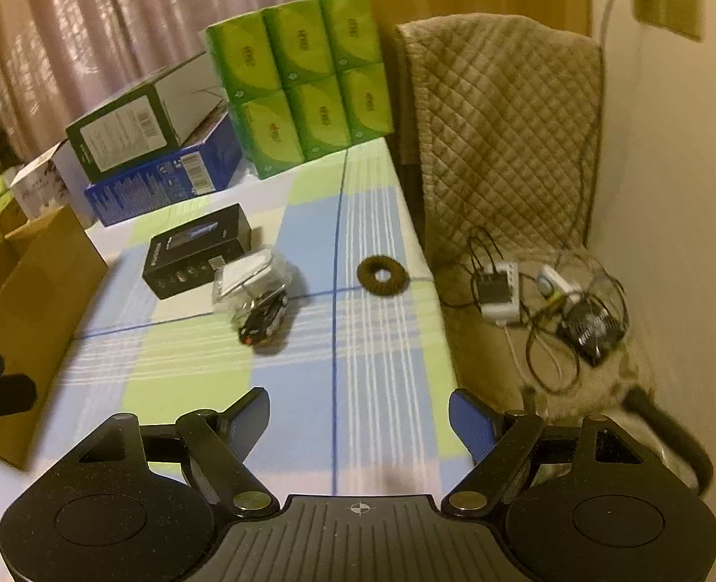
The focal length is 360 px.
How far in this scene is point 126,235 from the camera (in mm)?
537

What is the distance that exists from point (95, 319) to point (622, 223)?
95.0cm

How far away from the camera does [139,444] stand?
0.067 metres

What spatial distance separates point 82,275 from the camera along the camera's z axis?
0.421m

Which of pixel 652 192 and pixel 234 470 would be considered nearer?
pixel 234 470

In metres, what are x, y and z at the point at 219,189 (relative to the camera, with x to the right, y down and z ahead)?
(-0.225, -0.167, 0.557)

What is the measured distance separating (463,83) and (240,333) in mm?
559

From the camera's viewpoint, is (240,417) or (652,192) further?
(652,192)

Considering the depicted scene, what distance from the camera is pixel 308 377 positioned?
0.970 feet

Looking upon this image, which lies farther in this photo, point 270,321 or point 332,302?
point 332,302

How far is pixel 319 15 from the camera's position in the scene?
421mm

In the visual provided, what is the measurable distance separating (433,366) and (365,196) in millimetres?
265

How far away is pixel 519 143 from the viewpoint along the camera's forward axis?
25.02 inches

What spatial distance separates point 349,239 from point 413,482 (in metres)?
0.268

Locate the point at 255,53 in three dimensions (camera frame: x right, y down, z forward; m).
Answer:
(-0.143, -0.337, 0.429)

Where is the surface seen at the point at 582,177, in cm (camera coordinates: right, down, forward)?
(48.2, -24.9, 66.2)

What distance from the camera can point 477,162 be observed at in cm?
65.7

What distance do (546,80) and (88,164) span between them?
0.842 metres

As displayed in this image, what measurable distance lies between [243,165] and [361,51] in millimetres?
288

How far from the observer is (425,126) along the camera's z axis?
0.612 meters

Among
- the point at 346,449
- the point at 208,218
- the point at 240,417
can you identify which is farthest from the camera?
the point at 208,218

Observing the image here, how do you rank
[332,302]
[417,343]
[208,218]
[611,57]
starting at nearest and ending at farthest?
[417,343]
[332,302]
[208,218]
[611,57]

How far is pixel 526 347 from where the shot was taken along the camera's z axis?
623 millimetres
